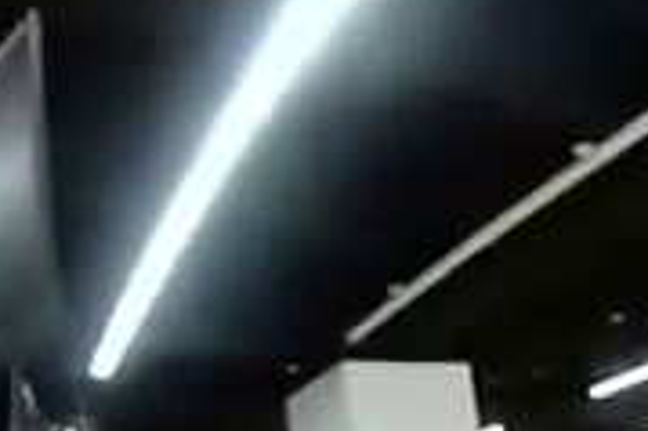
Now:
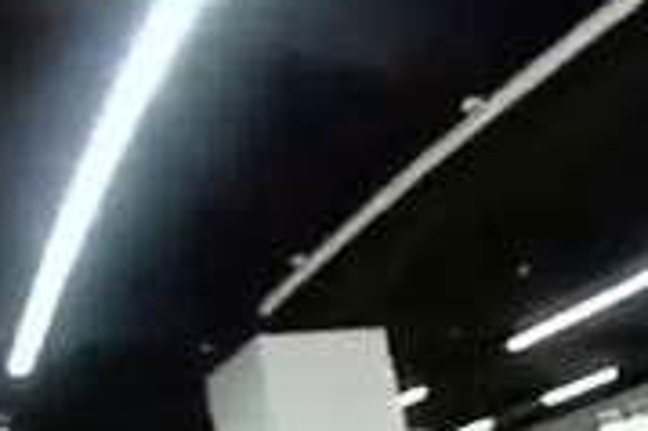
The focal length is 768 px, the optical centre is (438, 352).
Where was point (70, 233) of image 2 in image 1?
[167, 244]
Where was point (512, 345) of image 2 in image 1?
[594, 392]
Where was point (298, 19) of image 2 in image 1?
[414, 52]
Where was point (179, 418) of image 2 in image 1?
out of view
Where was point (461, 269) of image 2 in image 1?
[552, 313]
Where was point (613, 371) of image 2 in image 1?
out of view
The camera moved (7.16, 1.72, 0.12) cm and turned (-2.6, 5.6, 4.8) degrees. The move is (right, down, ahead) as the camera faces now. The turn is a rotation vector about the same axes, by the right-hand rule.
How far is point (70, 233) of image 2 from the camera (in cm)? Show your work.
In image 1: (167, 244)
Lens distortion: too large to triangulate
Depth ≈ 319.1 cm
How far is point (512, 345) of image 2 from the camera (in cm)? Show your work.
In image 1: (594, 392)
Lens distortion: small
Without the rotation = (594, 392) rotated by (2.6, -5.6, -4.8) degrees = (518, 347)
Parallax in x = 518 − 512 = 6 px, too small to triangulate
Depth ≈ 539.4 cm
